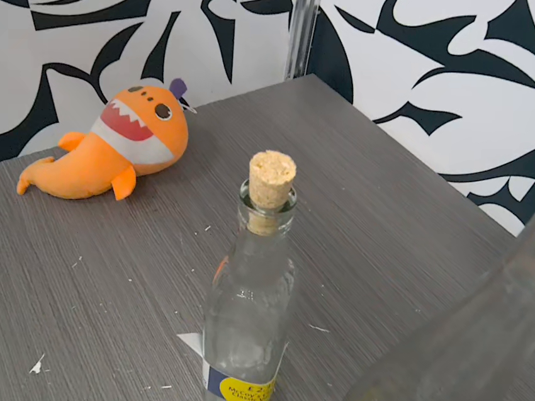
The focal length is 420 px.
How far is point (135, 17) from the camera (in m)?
0.64
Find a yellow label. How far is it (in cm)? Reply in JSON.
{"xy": [242, 393], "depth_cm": 29.8}
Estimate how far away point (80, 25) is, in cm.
60.6
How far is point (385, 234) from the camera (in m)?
0.56
